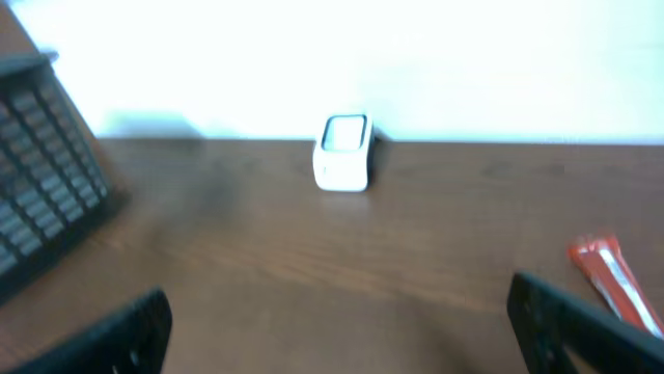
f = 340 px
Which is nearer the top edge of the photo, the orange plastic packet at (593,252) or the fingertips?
The orange plastic packet at (593,252).
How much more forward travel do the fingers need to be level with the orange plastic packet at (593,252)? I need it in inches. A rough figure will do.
Approx. 9 in.
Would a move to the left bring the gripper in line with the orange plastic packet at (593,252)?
no
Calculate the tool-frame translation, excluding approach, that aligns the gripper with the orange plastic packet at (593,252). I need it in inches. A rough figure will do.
Right 12 in, down 6 in.
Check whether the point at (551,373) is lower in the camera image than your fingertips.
Yes.
